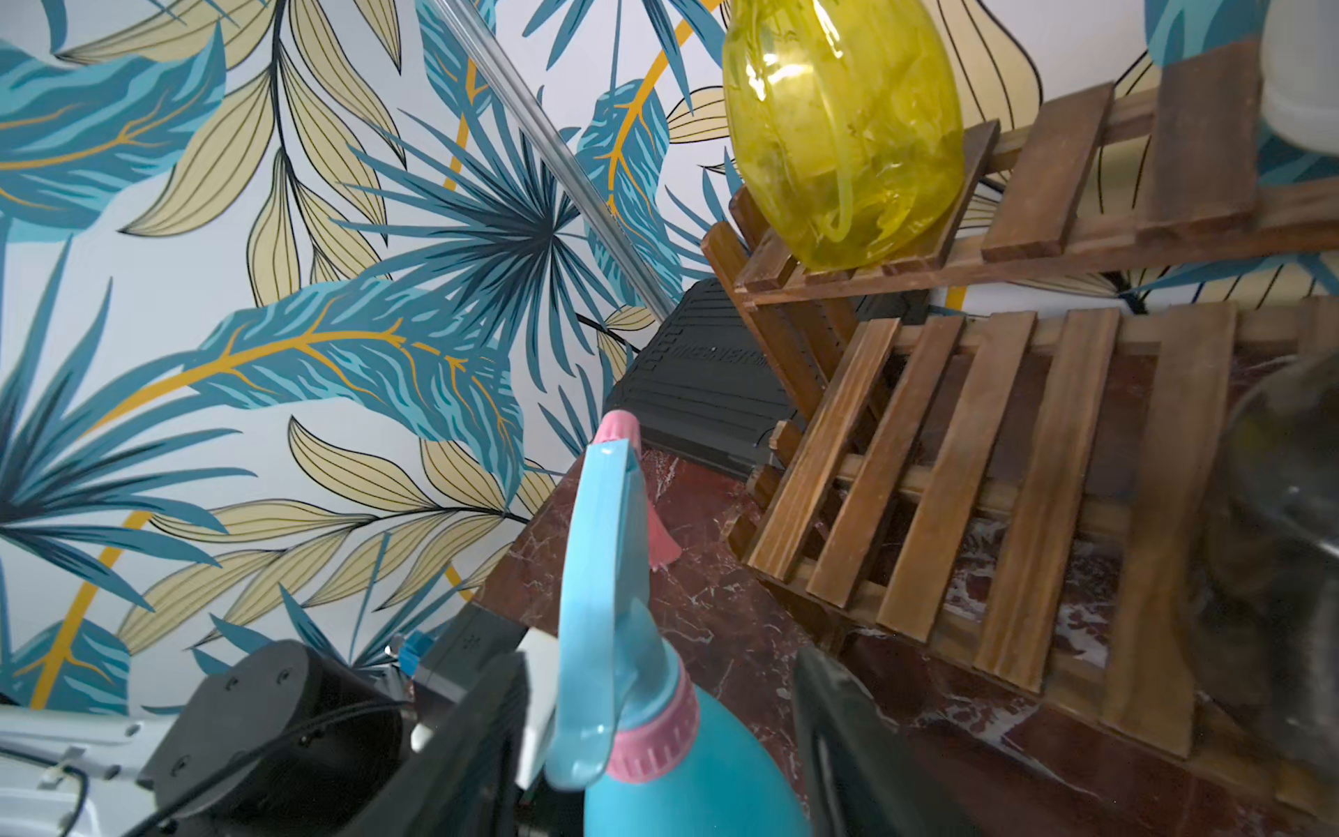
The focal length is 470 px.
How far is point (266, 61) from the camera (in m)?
0.552
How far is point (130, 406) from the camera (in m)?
0.527
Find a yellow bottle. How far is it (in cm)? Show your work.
Position in the image: (844, 111)
Opposite edges: (731, 136), (962, 130)
Apparent span = sqrt((962 - 731)**2 + (136 - 130)**2) = 231 px
Physical span ~ 9.4 cm
Distance = focal length * physical span / apparent span = 470 * 9.4 / 231 = 19.1 cm
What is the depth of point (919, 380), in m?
0.313
